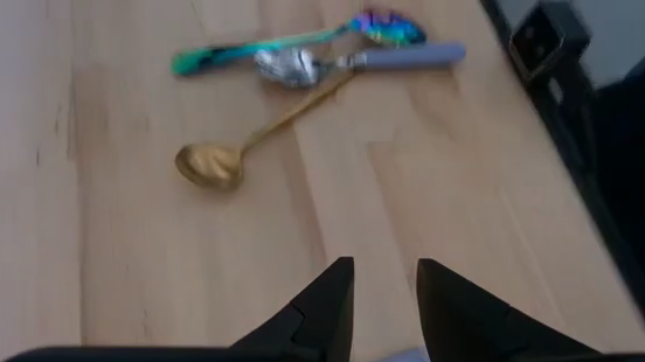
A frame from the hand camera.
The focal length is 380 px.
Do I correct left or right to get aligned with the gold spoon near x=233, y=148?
Left

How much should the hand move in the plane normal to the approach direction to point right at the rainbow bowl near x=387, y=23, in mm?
13 millimetres right, then 95 millimetres up

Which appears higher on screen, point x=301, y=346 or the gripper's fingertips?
The gripper's fingertips

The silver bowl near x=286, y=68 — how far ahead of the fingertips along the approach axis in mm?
190 millimetres

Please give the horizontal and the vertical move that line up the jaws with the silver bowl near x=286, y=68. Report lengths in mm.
60 millimetres left, then 61 millimetres up

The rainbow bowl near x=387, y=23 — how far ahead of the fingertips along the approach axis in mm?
237 millimetres

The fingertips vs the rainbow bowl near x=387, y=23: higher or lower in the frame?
Lower

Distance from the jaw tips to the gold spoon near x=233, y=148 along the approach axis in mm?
153 millimetres

